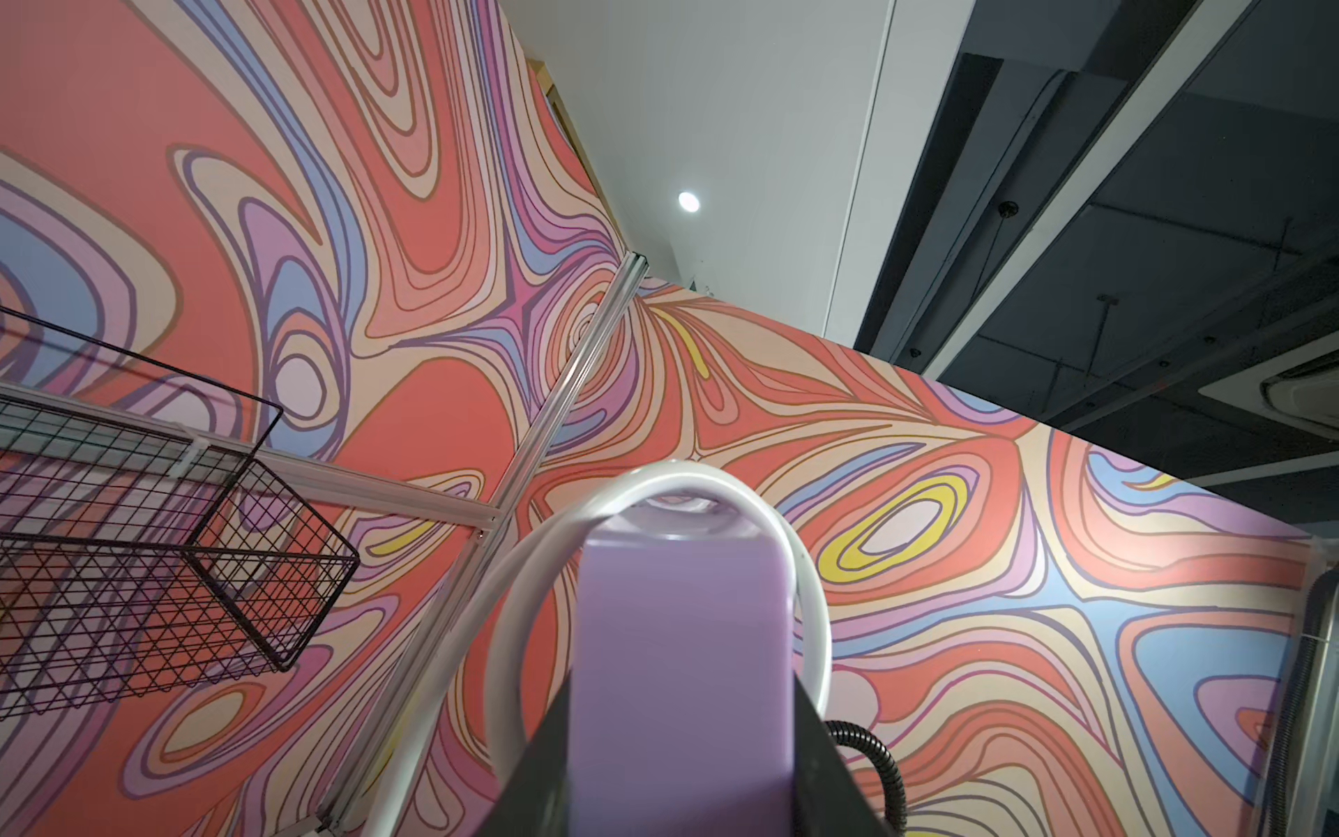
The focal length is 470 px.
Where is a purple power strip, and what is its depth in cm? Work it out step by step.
Pixel: (681, 722)
Endpoints: (572, 669), (792, 669)
Size in pixels = 792 - 572 = 220 px
True size: about 3.2 cm
Depth = focal length * true size / size in pixels = 470 * 3.2 / 220 = 6.8 cm
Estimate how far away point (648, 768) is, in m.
0.067
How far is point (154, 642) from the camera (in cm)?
42.3
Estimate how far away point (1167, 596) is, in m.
0.593
